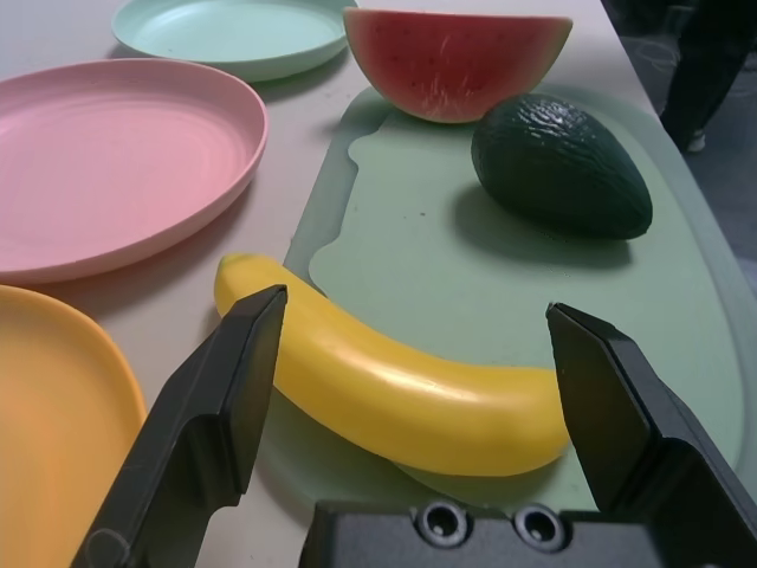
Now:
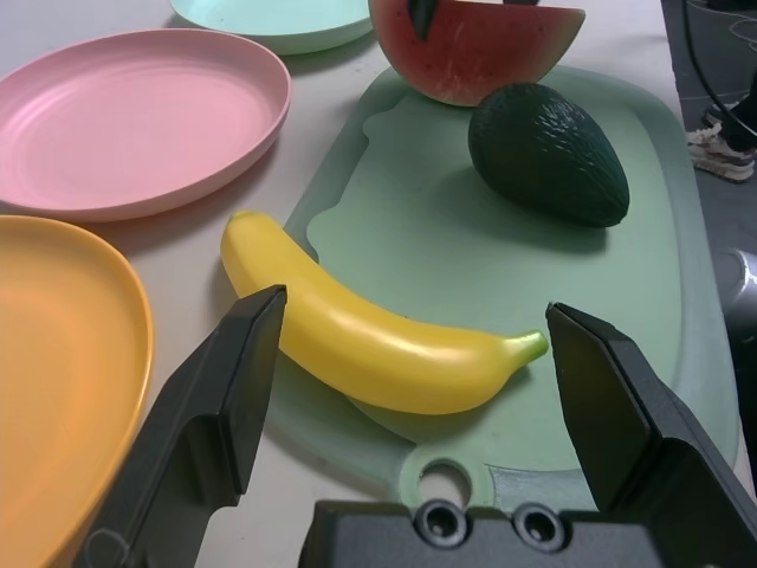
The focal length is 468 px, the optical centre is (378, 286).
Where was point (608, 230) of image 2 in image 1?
[630, 242]
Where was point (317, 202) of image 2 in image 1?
[314, 237]
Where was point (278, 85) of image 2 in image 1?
[251, 115]
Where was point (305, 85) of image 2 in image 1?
[274, 114]
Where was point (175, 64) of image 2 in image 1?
[127, 98]
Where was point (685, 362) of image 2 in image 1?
[753, 377]
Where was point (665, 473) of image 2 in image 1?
on the gripper
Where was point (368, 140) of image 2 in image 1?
[357, 166]
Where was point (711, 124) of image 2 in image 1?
hidden
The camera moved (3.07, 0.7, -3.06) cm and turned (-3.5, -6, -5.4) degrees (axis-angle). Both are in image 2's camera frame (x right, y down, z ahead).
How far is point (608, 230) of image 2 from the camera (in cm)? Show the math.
In image 1: (630, 242)
Lens distortion: small
Corrected for the turn = (630, 242) rotated by (3.5, 6, 5.4) degrees = (704, 237)
Shift in x = 704 − 608 = 96 px
Pixels from centre = 704 − 378 = 326 px
Depth = (focal length × move right − pixels from centre × move ahead) ÷ shift = (468 × 3.07 − 326 × (-3.06)) ÷ 96 = (1436.76 − (-997.56)) ÷ 96 = 2434.32 ÷ 96 = 25.4 cm
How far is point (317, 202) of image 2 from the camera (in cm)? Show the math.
In image 1: (314, 237)
Lens distortion: small
Corrected for the turn = (314, 237) rotated by (3.5, 6, 5.4) degrees = (369, 205)
Shift in x = 369 − 317 = 52 px
Pixels from centre = 369 − 378 = -9 px
Depth = (focal length × move right − pixels from centre × move ahead) ÷ shift = (468 × 3.07 − (-9) × (-3.06)) ÷ 52 = (1436.76 − 27.54) ÷ 52 = 1409.22 ÷ 52 = 27.1 cm
